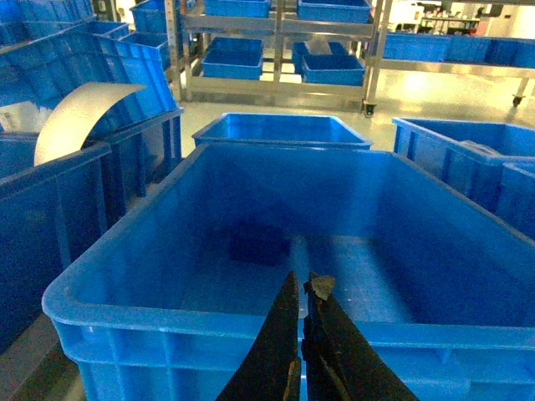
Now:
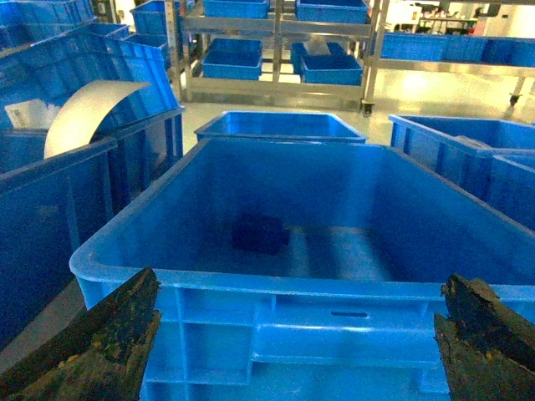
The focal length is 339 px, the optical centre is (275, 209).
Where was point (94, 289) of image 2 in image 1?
[71, 331]
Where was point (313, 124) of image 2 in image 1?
[314, 127]
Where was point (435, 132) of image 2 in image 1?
[440, 136]
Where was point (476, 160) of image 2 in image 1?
[484, 168]
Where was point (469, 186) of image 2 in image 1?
[477, 195]
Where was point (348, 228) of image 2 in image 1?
[351, 237]
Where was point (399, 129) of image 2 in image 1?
[404, 132]
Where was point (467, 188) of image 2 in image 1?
[476, 198]
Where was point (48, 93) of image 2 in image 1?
[39, 96]
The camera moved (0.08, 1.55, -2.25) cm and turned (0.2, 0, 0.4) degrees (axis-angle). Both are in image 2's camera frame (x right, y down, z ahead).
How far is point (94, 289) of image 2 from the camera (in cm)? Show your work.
Same point in image 1: (71, 331)
Lens distortion: small
Corrected for the turn = (71, 331) rotated by (-0.2, 0, -0.4) degrees = (72, 334)
Disparity in y = 334 - 289 = 45 px
Pixels from centre = 334 - 209 = 125 px
Depth = (focal length × move down - pixels from centre × move ahead) / disparity = (339 × 1.55 - 125 × (-2.25)) / 45 = (525.45 - (-281.25)) / 45 = 806.7 / 45 = 17.9 cm
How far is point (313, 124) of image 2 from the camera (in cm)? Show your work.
Same point in image 1: (314, 127)
Lens distortion: small
Corrected for the turn = (314, 127) rotated by (-0.2, 0, -0.4) degrees = (313, 128)
Disparity in y = 128 - 124 = 4 px, too small to triangulate
Depth ≈ 97.8 cm
